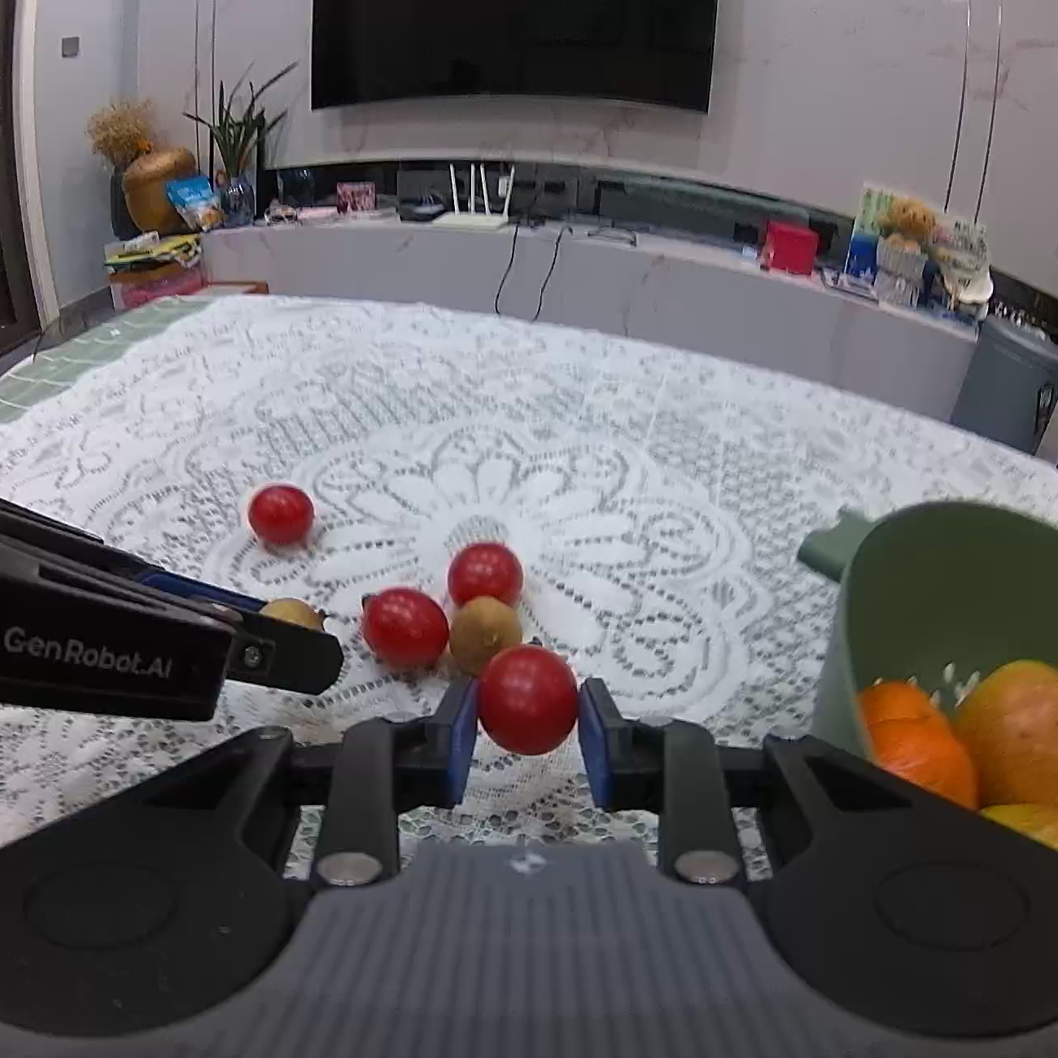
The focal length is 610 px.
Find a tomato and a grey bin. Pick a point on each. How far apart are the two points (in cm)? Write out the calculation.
Tomato: at (527, 699), depth ≈ 14.2 cm
Grey bin: at (1016, 376), depth ≈ 98.4 cm
Difference across the image ≈ 114.7 cm
Depth difference = 98.4 - 14.2 = 84.2 cm
Total distance = √(difference across the image² + depth difference²) = √(114.7² + 84.2²) = 142.3 cm
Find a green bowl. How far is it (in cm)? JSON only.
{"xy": [966, 585], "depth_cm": 19.4}
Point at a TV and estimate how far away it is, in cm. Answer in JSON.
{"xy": [373, 49], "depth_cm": 131.3}
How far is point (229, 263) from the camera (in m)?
1.73
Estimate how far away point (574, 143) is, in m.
1.45
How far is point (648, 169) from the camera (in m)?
1.44
